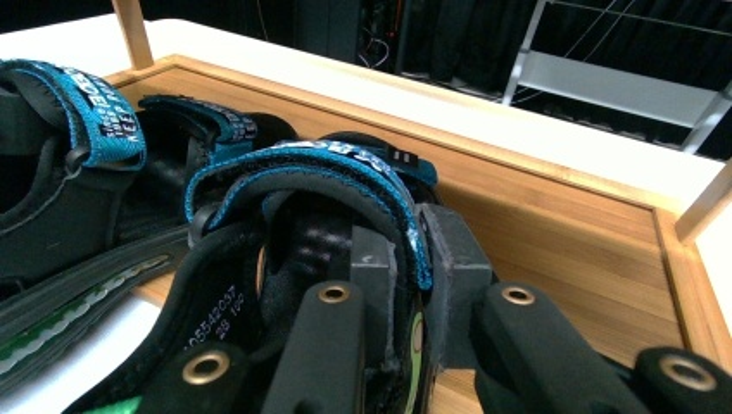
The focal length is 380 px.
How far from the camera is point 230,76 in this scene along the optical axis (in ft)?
1.160

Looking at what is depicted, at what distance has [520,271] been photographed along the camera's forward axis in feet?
0.663

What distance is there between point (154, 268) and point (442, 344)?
0.464ft

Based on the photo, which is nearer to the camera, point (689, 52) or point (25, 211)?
point (25, 211)

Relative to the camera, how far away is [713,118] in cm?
144.1

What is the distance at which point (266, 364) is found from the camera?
62mm

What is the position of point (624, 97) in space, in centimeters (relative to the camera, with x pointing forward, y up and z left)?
(161.2, 48.2, -112.6)

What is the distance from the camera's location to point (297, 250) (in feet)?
0.391

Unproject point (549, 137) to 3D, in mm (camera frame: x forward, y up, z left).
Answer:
(350, 67, -174)

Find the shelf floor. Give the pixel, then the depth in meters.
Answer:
(560, 242), 0.224 meters

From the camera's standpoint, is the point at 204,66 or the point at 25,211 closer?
the point at 25,211

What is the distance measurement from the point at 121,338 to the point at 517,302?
0.162 meters

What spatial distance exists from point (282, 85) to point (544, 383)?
1.133ft

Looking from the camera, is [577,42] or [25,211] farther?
[577,42]

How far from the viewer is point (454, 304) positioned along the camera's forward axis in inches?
2.91

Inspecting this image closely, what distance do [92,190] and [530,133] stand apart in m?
0.343

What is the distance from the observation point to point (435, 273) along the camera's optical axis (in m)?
0.081

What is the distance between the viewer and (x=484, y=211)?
9.40 inches
